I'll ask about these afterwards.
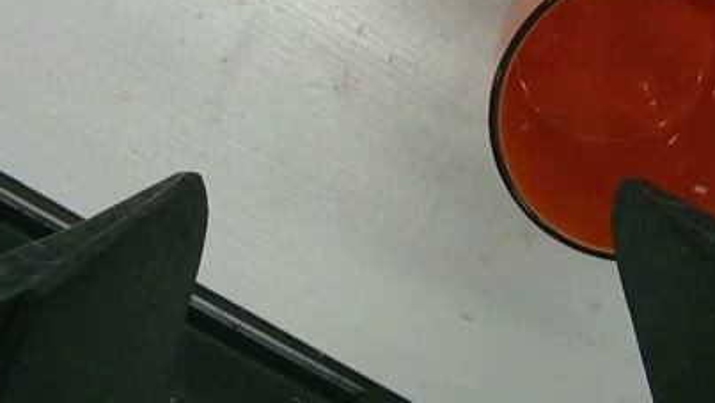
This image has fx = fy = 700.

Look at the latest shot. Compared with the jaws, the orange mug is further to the right in the image.
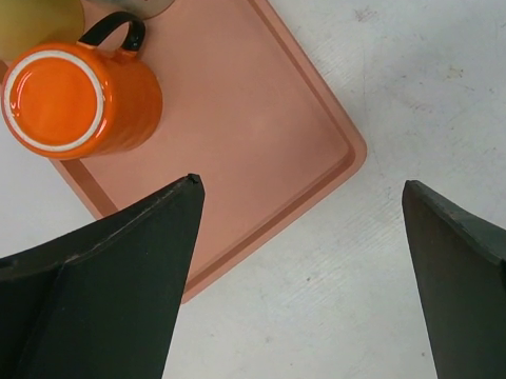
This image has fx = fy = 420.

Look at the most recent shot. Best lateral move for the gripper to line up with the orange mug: left.
